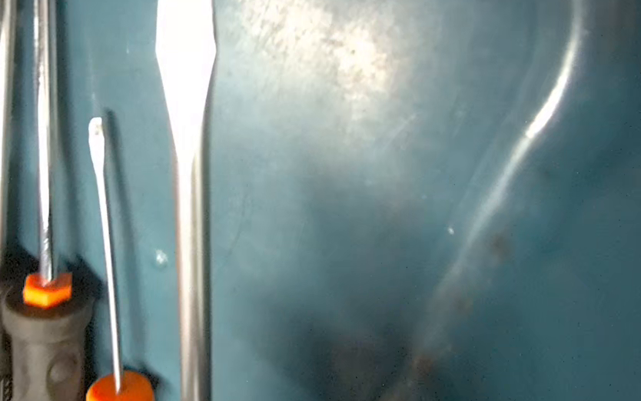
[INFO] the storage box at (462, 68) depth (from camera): 0.108 metres
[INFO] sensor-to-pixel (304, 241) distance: 0.126 metres
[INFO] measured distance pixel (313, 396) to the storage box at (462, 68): 0.083 metres
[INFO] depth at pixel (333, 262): 0.126 metres
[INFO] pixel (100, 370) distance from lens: 0.146 metres
